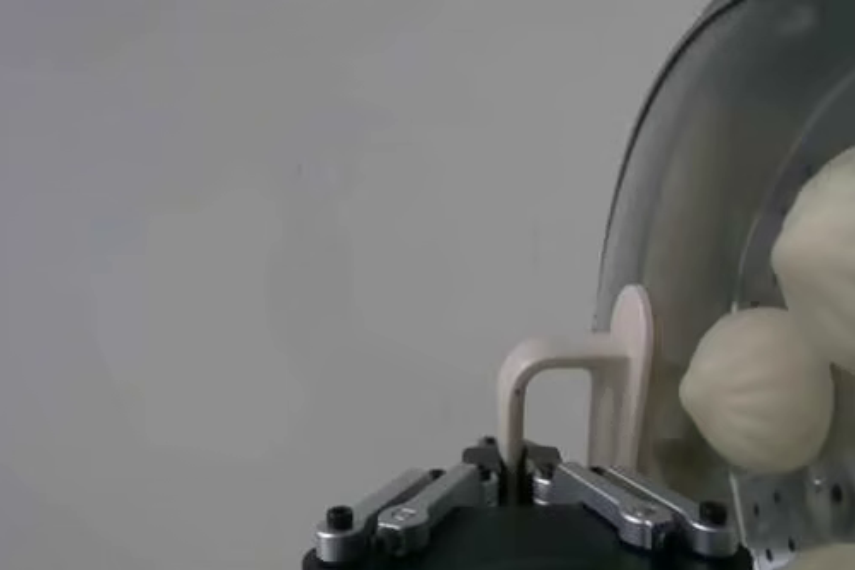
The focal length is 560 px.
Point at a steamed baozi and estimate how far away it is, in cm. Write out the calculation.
Location: (756, 387)
Edge pixels: (710, 329), (811, 459)
Span in the image = sqrt((811 - 710)^2 + (459 - 329)^2) = 165 px
True span ≈ 6.8 cm
Depth = focal length * true span / span in the image = 560 * 6.8 / 165 = 23.1 cm
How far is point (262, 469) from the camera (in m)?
0.541
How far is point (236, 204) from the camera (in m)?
0.506
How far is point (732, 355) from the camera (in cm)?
24.7
